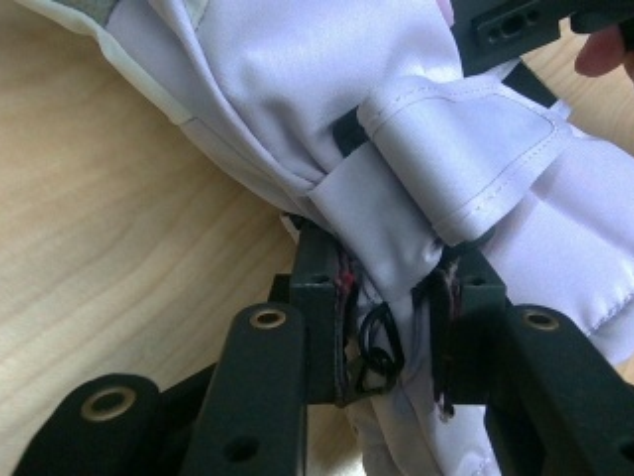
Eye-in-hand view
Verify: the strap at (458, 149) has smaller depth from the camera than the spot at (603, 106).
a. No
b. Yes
b.
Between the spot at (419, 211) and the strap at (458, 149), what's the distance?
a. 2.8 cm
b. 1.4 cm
b.
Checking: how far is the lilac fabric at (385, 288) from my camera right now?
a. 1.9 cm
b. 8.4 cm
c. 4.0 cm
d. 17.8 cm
b.
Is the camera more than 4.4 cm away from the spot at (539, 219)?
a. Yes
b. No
a.
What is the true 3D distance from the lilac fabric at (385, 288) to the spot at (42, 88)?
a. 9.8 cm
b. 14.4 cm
b.
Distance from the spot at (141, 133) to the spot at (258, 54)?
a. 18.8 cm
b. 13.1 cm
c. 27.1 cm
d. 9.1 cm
d.
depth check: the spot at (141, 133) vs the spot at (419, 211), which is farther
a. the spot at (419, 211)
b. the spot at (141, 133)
b.
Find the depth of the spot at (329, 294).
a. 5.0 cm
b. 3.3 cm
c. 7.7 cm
c.
